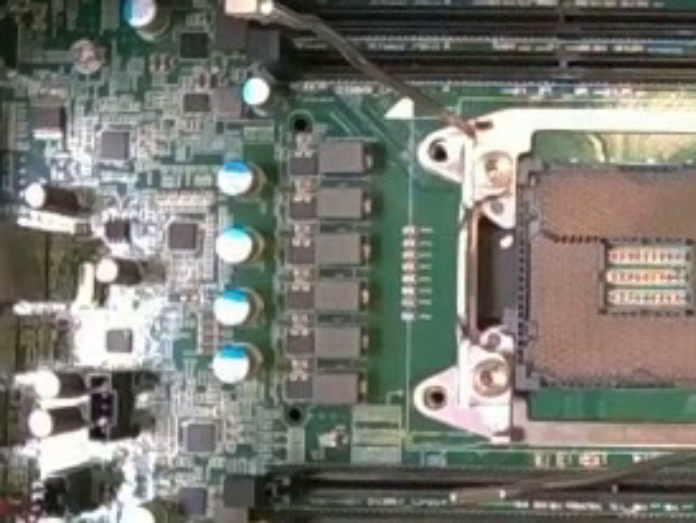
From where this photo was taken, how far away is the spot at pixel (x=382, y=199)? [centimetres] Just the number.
23.3
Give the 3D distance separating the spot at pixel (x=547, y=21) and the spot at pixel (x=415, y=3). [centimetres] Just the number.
3.1
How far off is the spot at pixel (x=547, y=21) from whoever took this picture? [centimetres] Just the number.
22.6
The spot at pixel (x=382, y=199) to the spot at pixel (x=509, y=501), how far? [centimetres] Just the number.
7.5
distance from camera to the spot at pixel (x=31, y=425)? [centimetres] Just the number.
23.4
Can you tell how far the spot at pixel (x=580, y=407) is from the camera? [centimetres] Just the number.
22.1
